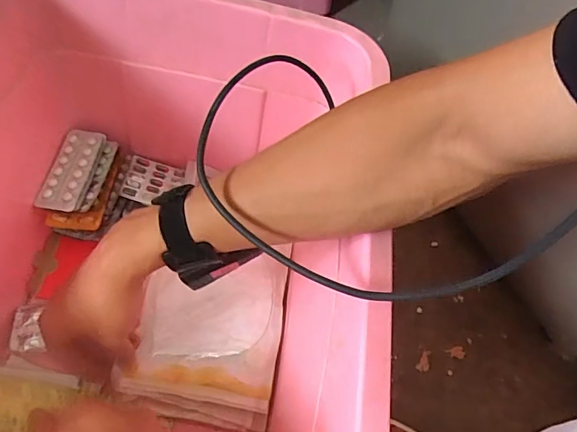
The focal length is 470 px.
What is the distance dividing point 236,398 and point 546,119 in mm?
349

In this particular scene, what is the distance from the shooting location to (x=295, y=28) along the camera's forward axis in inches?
16.43

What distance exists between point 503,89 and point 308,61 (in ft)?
0.806

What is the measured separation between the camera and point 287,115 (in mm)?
494

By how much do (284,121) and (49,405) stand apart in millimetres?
349

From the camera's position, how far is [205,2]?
0.407m

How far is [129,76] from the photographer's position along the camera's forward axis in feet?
1.549

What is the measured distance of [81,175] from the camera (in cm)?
48.9

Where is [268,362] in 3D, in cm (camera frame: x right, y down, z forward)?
(-2.0, 14.2, 45.9)

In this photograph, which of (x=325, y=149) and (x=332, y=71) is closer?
(x=325, y=149)

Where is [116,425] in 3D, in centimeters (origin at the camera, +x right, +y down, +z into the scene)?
(-10.8, 13.2, 29.6)

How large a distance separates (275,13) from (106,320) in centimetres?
29.0

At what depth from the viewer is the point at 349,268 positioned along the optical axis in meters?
0.317

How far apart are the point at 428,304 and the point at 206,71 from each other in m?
0.363

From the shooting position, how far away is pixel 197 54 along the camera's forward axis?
44.4 centimetres

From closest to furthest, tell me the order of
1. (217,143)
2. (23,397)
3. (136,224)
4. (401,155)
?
1. (401,155)
2. (136,224)
3. (23,397)
4. (217,143)

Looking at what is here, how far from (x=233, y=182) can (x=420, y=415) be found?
35.3 cm

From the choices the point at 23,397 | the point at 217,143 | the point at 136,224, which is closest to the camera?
the point at 136,224

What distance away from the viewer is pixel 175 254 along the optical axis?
0.323 metres

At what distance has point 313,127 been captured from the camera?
0.948ft

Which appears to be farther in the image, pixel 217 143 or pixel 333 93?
pixel 217 143

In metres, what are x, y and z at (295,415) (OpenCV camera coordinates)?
(0.005, 0.146, 0.347)
